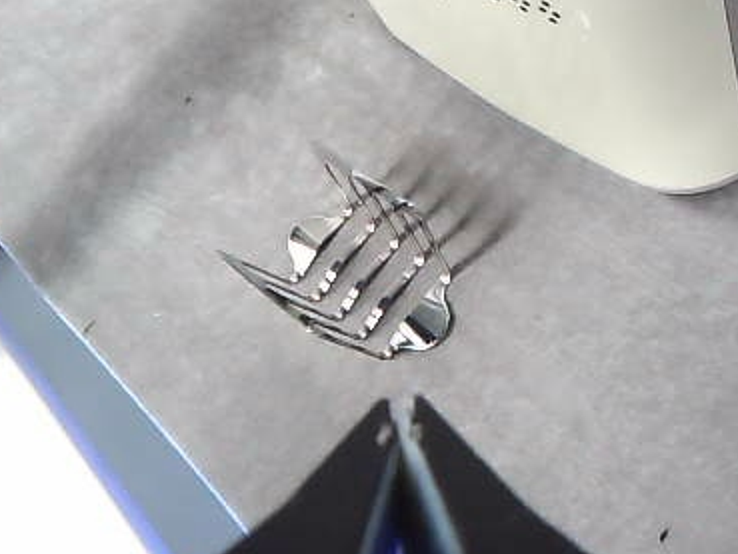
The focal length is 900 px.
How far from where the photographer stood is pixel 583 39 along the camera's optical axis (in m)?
0.31

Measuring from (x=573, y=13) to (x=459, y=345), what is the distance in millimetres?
187

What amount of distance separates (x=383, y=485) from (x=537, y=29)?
25.9cm

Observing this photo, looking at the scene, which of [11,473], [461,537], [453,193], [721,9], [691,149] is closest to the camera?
[461,537]

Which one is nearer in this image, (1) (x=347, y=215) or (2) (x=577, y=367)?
(2) (x=577, y=367)

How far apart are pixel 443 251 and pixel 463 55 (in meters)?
0.10

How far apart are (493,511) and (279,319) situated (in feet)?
1.30

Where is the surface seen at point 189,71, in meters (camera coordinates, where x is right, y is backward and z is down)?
(-0.118, -0.592, -0.135)

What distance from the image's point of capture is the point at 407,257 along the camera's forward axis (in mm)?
468

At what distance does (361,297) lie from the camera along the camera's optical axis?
47.1 cm

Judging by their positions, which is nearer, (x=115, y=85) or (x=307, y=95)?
(x=307, y=95)

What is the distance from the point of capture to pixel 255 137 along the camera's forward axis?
54.6 centimetres

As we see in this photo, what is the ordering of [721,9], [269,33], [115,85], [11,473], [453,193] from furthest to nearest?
1. [115,85]
2. [269,33]
3. [11,473]
4. [453,193]
5. [721,9]

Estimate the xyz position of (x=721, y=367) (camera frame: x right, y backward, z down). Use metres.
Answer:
(0.149, -0.379, 0.038)

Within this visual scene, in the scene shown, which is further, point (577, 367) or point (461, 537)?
point (577, 367)

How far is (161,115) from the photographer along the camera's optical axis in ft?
1.93

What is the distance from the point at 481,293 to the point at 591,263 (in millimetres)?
56

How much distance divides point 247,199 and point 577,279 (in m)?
0.21

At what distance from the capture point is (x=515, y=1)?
1.041 feet

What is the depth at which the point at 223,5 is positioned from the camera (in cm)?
60.1

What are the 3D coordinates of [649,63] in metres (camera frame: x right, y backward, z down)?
(0.097, -0.309, -0.075)

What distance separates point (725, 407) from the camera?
0.37m

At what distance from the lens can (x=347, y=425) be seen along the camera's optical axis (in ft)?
1.47
